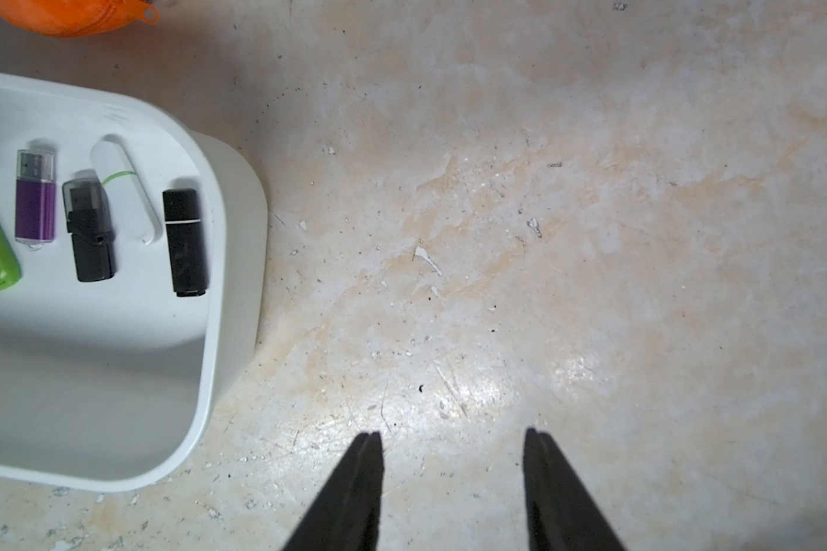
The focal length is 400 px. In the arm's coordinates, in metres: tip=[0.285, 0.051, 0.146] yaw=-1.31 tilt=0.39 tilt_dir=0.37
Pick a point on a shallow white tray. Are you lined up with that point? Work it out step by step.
Shallow white tray: pixel (59, 381)
Where the gripper would land: (447, 306)
Error right in the image ≈ -0.220 m
Error up in the image ≈ -0.038 m
Image right, in the arm's axes = (cos(yaw), sin(yaw)) = (cos(-1.31), sin(-1.31)) = (0.258, -0.966)
Image up, in the arm's axes = (-sin(yaw), cos(yaw)) = (0.966, 0.258)
Move = error right * image right + error up * image up = -0.220 * (0.258, -0.966) + (-0.038) * (0.966, 0.258) = (-0.093, 0.203) m
New position = tip + move = (0.285, 0.051) + (-0.093, 0.203) = (0.192, 0.254) m
Length of the move = sqrt((-0.093)^2 + 0.203^2) = 0.223 m
Lined up (within 0.02 m)? 0.223 >= 0.02, so no
